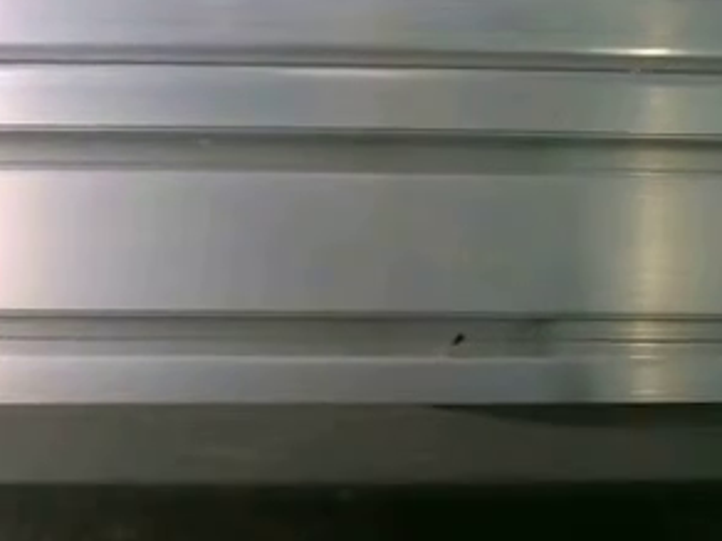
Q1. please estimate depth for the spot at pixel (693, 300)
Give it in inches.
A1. About 9.0 inches

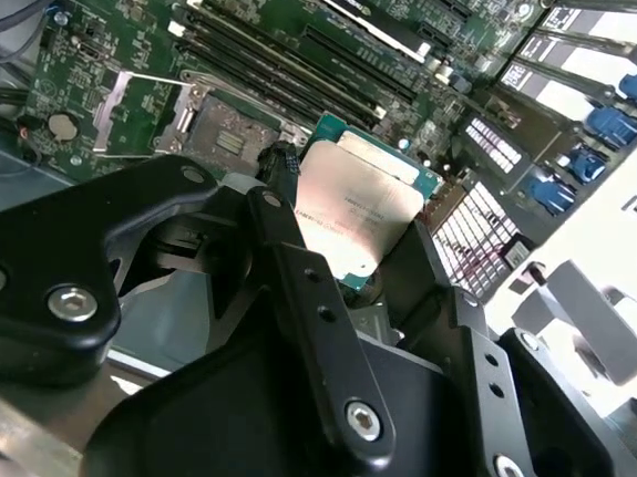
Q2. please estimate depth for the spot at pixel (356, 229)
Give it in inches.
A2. About 6.1 inches

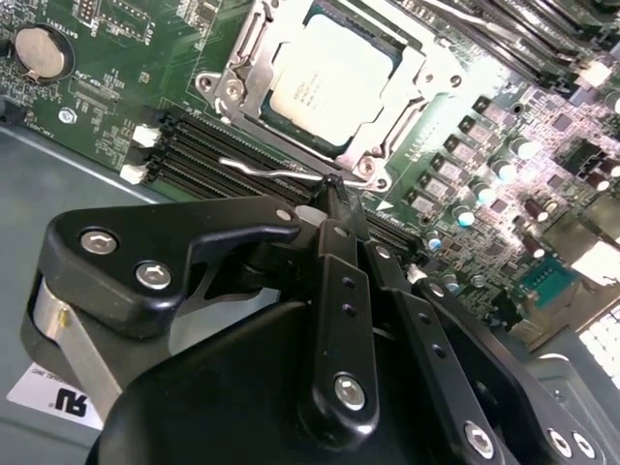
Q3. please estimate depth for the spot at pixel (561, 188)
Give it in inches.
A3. About 7.5 inches

